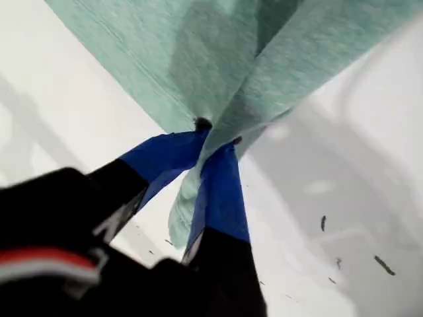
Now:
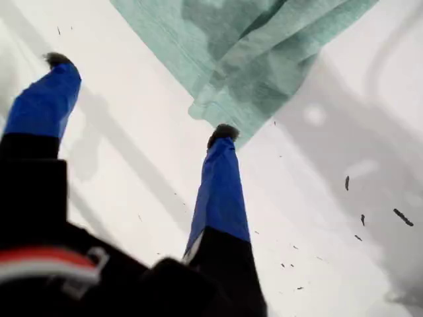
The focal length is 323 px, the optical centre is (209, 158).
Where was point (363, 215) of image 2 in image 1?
[338, 259]
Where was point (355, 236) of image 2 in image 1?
[329, 278]
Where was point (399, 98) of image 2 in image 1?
[386, 154]
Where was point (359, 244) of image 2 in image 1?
[331, 286]
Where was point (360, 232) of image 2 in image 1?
[334, 275]
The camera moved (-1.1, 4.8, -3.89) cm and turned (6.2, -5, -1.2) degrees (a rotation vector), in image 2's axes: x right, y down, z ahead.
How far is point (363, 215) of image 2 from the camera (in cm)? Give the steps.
Same point in image 1: (338, 259)
Lens distortion: small
Without the rotation = (338, 259) rotated by (-6.2, 5, 1.2) degrees = (376, 307)
Shift in y = 307 - 215 = 92 px
Pixels from centre = 307 - 158 = 149 px
Depth = (focal length * move down - pixels from centre * move ahead) / shift = (323 * 4.8 - 149 * (-3.89)) / 92 = (1550.4 - (-579.61)) / 92 = 2130.01 / 92 = 23.2 cm
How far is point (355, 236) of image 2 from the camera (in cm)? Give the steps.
Same point in image 1: (329, 278)
Lens distortion: small
Without the rotation = (329, 278) rotated by (-6.2, 5, 1.2) degrees = (366, 328)
Shift in y = 328 - 236 = 92 px
Pixels from centre = 328 - 158 = 170 px
Depth = (focal length * move down - pixels from centre * move ahead) / shift = (323 * 4.8 - 170 * (-3.89)) / 92 = (1550.4 - (-661.3)) / 92 = 2211.7 / 92 = 24.0 cm
